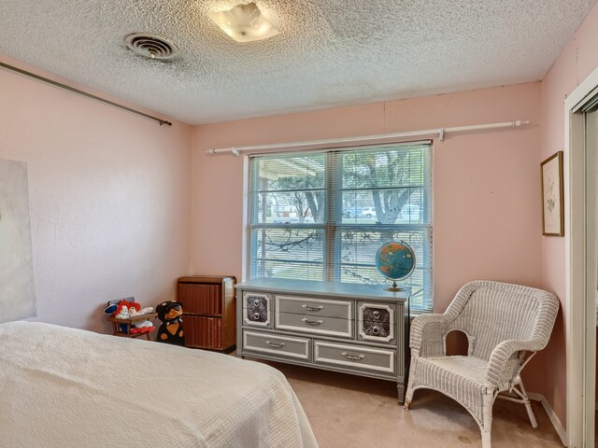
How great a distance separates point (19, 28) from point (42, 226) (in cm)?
124

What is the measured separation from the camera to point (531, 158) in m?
2.70

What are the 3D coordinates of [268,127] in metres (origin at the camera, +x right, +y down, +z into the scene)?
(-0.31, -0.98, 3.61)

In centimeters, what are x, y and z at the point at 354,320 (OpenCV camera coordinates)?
(43, 74, 272)

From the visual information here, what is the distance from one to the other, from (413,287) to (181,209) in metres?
2.46

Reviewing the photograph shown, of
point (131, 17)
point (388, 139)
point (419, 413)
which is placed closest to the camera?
point (131, 17)

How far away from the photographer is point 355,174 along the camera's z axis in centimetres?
334

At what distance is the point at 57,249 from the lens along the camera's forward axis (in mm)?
2584

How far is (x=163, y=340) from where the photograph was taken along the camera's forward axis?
10.9 feet

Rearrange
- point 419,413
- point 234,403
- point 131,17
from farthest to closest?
point 419,413 → point 131,17 → point 234,403

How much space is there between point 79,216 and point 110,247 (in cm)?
38

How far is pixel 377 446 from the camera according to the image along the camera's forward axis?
2.08 metres

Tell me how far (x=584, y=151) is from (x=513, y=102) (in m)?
0.89

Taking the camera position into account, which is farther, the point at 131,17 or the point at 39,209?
the point at 39,209

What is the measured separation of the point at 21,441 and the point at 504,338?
2674mm

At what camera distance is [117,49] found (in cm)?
221

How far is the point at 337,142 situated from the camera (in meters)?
3.28

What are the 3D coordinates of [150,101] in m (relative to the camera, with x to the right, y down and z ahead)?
(-1.31, -1.09, 3.13)

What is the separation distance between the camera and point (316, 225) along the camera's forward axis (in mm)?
3486

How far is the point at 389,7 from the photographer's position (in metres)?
1.77

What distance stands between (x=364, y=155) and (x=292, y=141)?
2.37 ft

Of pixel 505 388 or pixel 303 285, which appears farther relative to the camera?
pixel 303 285

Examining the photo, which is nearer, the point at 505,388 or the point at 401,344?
the point at 505,388
